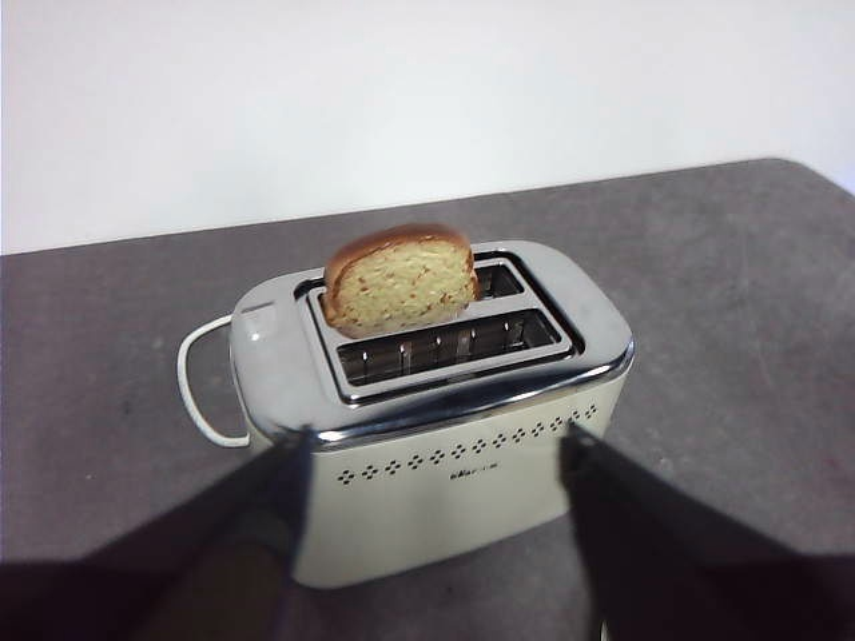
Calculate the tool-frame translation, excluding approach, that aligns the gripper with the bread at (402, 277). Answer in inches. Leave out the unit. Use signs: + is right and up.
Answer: -0.9, -1.6
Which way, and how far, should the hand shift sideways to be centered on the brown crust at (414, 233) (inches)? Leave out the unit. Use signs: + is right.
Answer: -0.6
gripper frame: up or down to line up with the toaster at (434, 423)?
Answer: down
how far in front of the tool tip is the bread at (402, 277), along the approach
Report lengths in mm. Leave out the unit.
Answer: 266
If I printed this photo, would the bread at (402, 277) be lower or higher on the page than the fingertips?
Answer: higher
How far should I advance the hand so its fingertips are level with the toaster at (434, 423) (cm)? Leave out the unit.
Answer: 18.1
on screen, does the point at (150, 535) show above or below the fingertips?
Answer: below
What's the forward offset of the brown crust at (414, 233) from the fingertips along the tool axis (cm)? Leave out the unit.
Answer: 26.8
